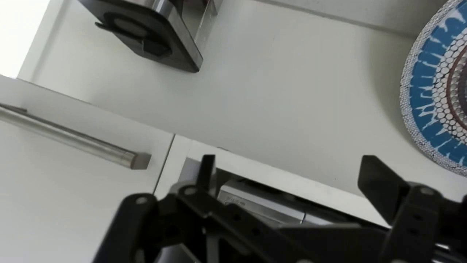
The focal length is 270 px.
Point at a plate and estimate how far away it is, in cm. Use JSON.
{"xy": [433, 98], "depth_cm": 53.9}
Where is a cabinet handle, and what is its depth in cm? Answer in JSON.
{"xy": [130, 159], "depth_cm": 24.2}
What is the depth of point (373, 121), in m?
0.605
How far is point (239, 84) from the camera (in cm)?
65.3
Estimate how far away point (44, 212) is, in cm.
28.0
